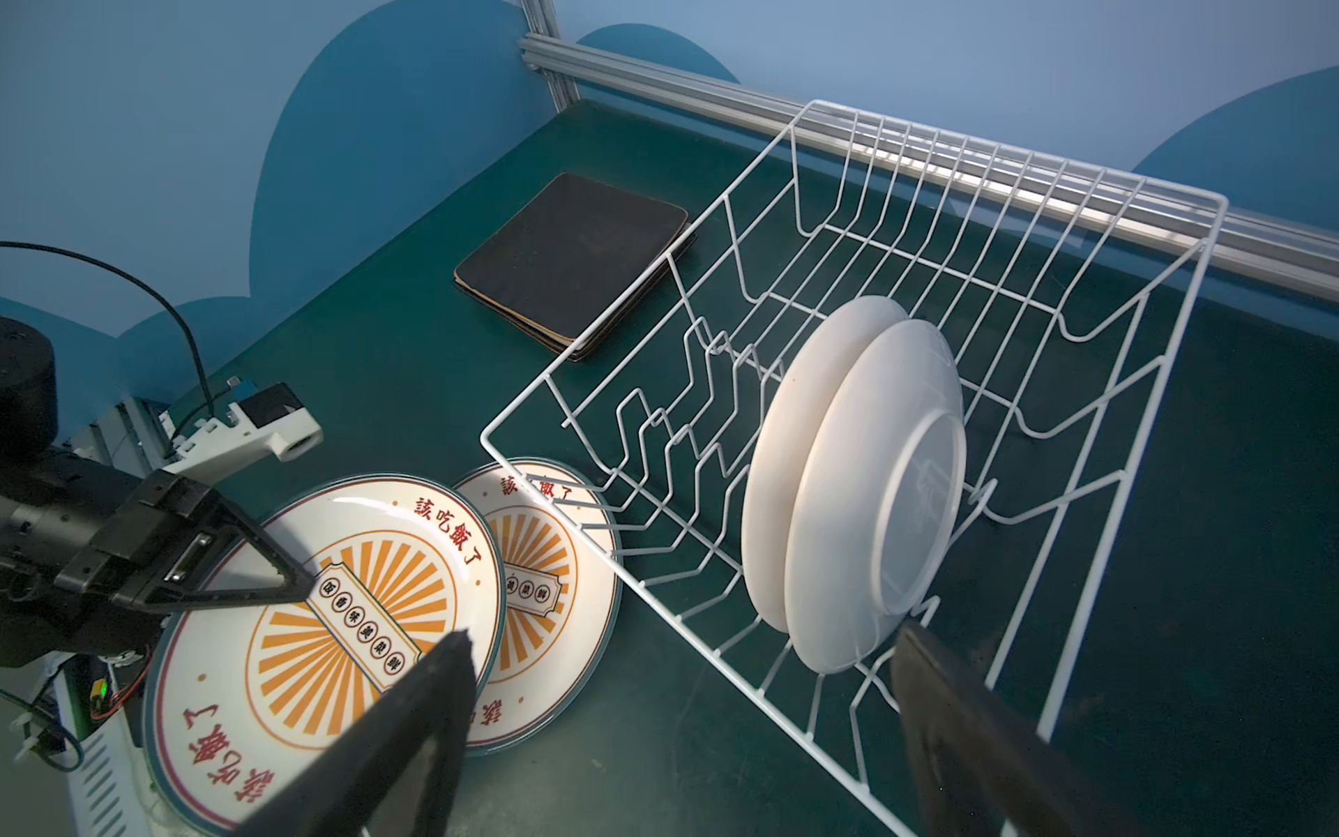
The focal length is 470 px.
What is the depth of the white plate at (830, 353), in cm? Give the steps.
Real size ≈ 16.1 cm
Opposite edges: (749, 594), (862, 297)
Size in pixels = √((862 - 749)² + (594 - 297)²) = 318 px
Depth = focal length × real size / size in pixels = 470 × 16.1 / 318 = 23.8 cm
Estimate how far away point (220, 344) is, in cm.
62.7
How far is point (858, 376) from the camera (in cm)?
22.5
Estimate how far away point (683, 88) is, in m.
0.616
